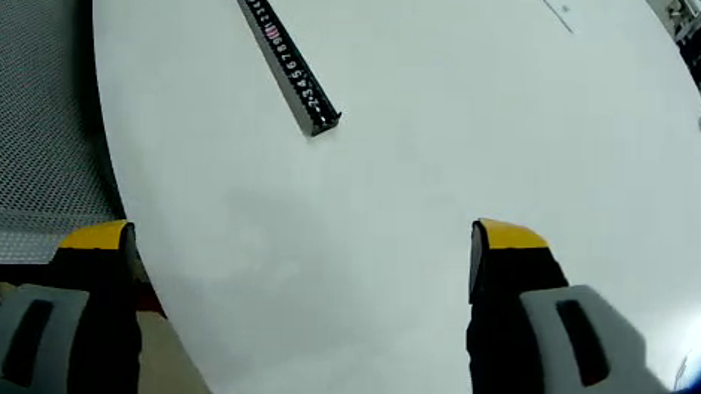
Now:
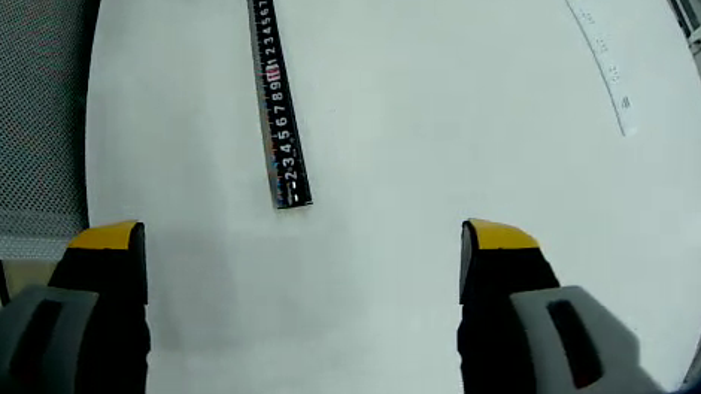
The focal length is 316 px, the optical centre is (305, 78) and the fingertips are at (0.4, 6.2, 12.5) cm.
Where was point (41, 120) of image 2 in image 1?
[51, 123]
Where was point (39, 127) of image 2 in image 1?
[51, 130]
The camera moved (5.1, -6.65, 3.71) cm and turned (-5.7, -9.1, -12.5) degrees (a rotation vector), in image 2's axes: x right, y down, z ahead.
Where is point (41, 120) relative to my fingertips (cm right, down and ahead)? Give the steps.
In image 1: (51, 123)
Lens distortion: too large to triangulate
Depth ≈ 21.3 cm
Right of the camera ≈ -24.3 cm
Down from the camera ≈ 3.8 cm
From the fingertips = (right, down, depth) - fingertips = (-24.3, 3.8, 21.3) - (0.4, 6.2, 12.5) = (-24.7, -2.4, 8.8) cm
Between the fingers? no
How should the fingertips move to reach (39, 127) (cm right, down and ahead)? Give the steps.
In image 1: (51, 130)
Lens distortion: too large to triangulate
Depth ≈ 20.8 cm
Right of the camera ≈ -24.1 cm
Down from the camera ≈ 4.4 cm
From the fingertips = (right, down, depth) - fingertips = (-24.1, 4.4, 20.8) - (0.4, 6.2, 12.5) = (-24.5, -1.8, 8.3) cm
Between the fingers? no
